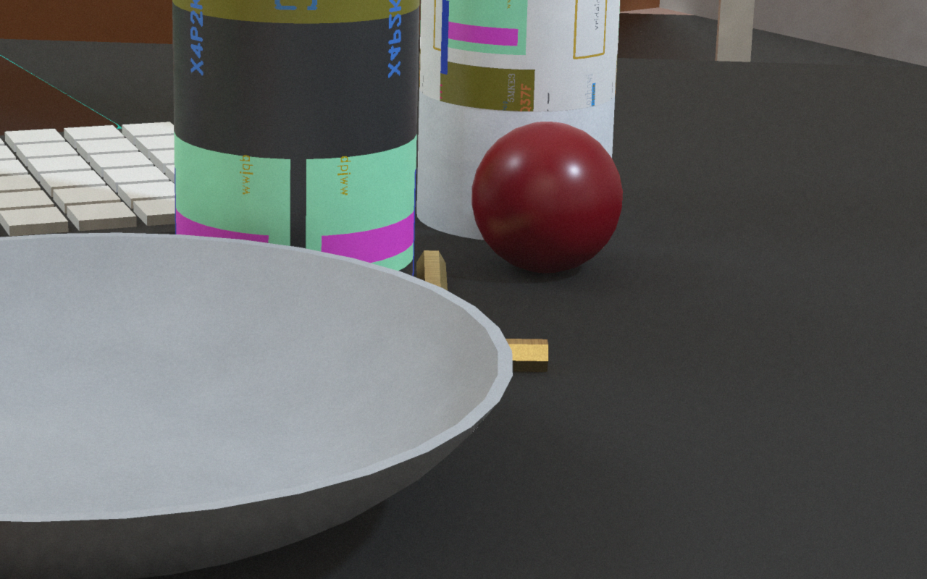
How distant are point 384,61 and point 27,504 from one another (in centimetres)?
15.2

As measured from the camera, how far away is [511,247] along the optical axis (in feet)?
1.97

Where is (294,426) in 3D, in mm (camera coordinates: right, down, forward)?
(-38, 30, 478)

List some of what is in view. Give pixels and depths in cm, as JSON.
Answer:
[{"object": "ball", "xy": [547, 197], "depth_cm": 59.0}]

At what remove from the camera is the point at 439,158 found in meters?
0.65

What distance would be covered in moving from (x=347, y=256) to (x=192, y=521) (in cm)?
17.6

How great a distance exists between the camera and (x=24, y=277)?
1.690ft

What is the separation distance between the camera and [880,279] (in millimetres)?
618

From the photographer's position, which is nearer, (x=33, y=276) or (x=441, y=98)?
(x=33, y=276)

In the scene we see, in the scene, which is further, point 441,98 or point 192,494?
point 441,98

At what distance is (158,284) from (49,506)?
0.314ft

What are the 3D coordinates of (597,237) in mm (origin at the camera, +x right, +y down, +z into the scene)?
(37, -15, 599)

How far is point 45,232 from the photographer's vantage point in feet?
1.93

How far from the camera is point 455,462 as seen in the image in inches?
18.68

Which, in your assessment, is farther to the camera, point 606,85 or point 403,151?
point 606,85

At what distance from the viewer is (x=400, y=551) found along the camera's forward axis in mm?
428

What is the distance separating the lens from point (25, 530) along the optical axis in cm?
36.0

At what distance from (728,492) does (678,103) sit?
394mm
